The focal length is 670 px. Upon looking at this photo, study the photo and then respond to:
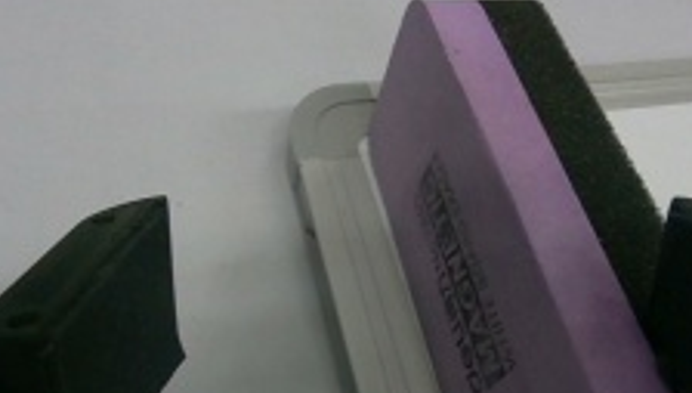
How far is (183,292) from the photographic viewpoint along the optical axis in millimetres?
157

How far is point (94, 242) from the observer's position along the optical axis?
8.2cm

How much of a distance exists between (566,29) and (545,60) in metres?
0.114

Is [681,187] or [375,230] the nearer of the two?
[375,230]

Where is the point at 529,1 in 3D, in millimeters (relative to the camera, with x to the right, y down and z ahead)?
(39, -41, 142)

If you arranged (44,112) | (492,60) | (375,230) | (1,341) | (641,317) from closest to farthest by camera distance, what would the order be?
(1,341), (641,317), (492,60), (375,230), (44,112)

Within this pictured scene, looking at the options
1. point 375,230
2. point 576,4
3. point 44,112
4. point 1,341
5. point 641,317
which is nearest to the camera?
point 1,341

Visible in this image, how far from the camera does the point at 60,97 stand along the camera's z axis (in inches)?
7.37

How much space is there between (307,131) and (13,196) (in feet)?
0.245

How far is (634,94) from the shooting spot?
0.669 feet

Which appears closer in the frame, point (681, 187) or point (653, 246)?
point (653, 246)

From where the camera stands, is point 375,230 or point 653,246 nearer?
point 653,246

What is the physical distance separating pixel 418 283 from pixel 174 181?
7.1 centimetres

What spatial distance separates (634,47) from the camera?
0.233 m

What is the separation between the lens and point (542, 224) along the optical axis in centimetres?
10.7

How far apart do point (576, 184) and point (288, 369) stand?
0.075 m

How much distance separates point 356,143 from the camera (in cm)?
17.5

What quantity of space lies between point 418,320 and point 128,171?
8.5cm

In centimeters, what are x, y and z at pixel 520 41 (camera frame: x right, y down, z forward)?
(3.4, -3.0, 13.3)

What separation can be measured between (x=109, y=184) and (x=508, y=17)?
10.5 cm

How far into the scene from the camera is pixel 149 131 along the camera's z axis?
184 millimetres

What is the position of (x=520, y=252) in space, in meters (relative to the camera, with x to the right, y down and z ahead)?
(0.028, 0.009, 0.106)

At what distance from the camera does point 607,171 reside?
11.5 centimetres
